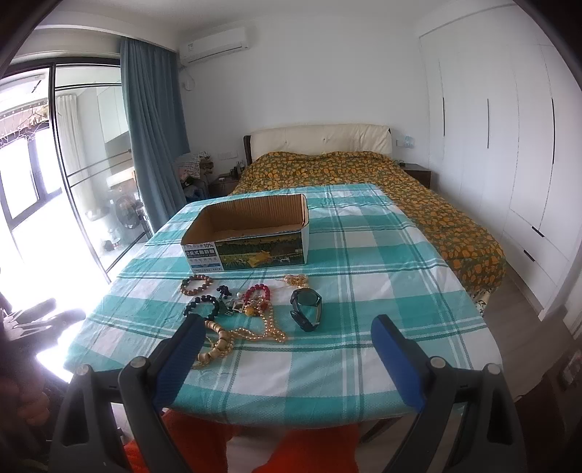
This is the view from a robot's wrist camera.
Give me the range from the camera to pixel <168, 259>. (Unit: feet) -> around 1.9 feet
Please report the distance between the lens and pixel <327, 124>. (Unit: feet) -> around 7.3 feet
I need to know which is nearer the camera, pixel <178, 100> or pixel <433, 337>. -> pixel <433, 337>
